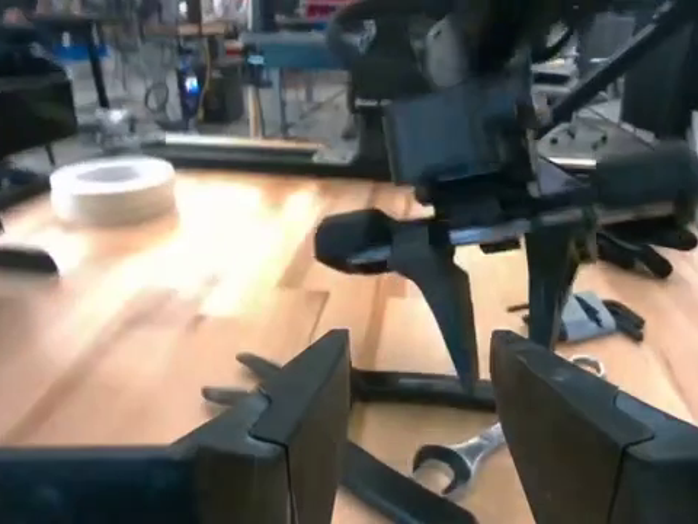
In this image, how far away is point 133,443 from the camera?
23.5 centimetres

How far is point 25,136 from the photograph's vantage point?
286 mm

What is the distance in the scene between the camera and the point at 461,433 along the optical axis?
0.777 feet

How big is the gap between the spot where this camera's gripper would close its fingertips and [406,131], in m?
0.130

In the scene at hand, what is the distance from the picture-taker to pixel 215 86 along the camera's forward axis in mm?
4712

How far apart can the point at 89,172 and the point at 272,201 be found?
0.192 meters

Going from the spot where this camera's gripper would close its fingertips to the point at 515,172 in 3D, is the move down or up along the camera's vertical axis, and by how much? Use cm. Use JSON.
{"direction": "up", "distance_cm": 6.2}

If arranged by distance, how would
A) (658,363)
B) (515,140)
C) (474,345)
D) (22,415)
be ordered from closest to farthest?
(515,140) → (474,345) → (22,415) → (658,363)

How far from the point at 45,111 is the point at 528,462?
330mm

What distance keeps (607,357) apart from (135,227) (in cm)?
42.7

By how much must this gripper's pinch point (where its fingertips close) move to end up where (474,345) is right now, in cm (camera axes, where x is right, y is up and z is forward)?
(4.5, -2.1, 12.2)

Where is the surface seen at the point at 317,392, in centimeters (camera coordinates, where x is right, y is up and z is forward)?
(-0.5, -2.0, 7.3)

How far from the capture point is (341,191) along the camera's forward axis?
57.3 cm

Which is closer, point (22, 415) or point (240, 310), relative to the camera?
point (22, 415)

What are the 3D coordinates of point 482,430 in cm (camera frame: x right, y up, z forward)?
(6.9, -8.7, 23.9)

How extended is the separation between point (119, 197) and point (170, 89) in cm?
461.4

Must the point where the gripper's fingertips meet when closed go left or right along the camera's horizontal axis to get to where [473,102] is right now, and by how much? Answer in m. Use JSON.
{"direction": "right", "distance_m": 0.036}

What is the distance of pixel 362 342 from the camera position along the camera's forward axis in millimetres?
307

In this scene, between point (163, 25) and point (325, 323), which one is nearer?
point (325, 323)

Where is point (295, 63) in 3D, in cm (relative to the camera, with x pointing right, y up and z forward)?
(-11.4, 43.3, 103.8)

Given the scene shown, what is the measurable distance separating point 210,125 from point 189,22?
969 mm

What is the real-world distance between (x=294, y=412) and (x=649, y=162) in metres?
0.197

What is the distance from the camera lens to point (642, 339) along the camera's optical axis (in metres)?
0.303

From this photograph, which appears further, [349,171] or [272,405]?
[349,171]

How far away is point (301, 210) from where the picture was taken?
519 mm

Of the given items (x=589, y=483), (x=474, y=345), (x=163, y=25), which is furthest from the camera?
(x=163, y=25)

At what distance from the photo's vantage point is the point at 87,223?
0.473m
